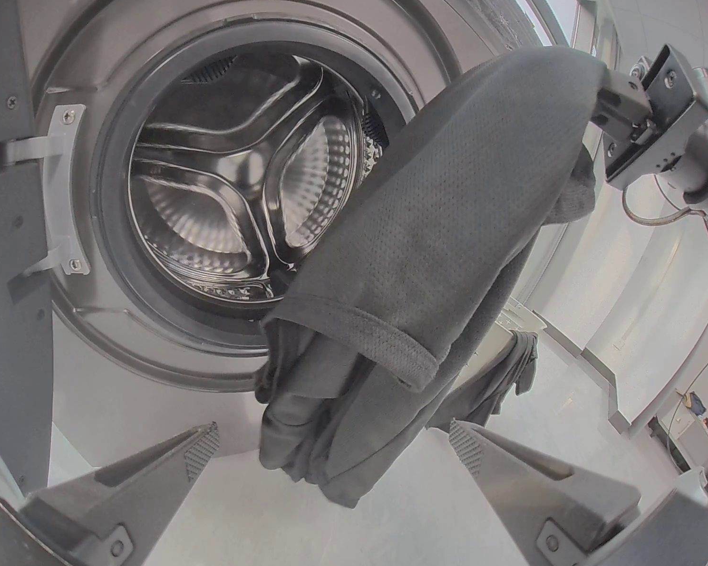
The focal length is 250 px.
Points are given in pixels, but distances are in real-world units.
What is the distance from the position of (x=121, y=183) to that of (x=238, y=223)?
0.340 meters

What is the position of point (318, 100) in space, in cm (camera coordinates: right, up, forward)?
(-6.0, 35.5, 41.6)

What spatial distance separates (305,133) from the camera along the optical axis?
1.430 ft

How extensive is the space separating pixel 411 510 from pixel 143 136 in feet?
2.877

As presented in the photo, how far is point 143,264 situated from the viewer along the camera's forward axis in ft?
0.613

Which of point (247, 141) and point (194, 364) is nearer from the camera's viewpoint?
point (194, 364)

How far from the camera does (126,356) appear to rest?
0.586 ft

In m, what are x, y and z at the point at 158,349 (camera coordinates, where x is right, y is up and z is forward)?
(-0.197, -0.065, 0.199)

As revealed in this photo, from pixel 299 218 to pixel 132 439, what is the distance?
51.8 centimetres

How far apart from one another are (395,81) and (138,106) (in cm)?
20.3

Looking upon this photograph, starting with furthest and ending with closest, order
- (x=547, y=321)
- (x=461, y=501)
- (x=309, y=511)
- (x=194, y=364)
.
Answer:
1. (x=547, y=321)
2. (x=461, y=501)
3. (x=309, y=511)
4. (x=194, y=364)

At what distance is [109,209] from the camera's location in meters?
0.124

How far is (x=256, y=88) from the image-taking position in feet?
1.163

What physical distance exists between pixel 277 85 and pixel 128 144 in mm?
375

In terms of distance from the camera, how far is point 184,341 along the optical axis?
211 millimetres

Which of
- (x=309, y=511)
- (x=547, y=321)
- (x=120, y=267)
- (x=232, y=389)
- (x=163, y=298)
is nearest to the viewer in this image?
(x=120, y=267)

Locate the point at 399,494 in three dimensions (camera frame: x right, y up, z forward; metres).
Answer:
(0.111, -0.455, 0.423)

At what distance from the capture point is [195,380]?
0.238 metres

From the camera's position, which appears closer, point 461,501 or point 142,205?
point 142,205

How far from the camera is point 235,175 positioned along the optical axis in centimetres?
39.7

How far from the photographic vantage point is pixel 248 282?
526 millimetres

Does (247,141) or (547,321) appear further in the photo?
(547,321)

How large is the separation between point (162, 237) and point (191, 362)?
296mm
